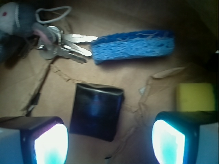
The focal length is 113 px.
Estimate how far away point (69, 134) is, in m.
0.11
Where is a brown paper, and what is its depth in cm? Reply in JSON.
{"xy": [137, 85], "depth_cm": 11.2}
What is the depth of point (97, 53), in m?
0.09
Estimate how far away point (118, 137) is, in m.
0.11
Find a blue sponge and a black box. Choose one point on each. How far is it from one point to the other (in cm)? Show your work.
Blue sponge: pixel (133, 46), depth ≈ 8.8 cm
Black box: pixel (97, 111), depth ≈ 9.2 cm
Gap in the image plane ≈ 6.0 cm
Depth gap = 9.2 - 8.8 = 0.4 cm
Straight-line distance = sqrt(gap in the image plane^2 + depth gap^2) = sqrt(6.0^2 + 0.4^2) = 6.0 cm
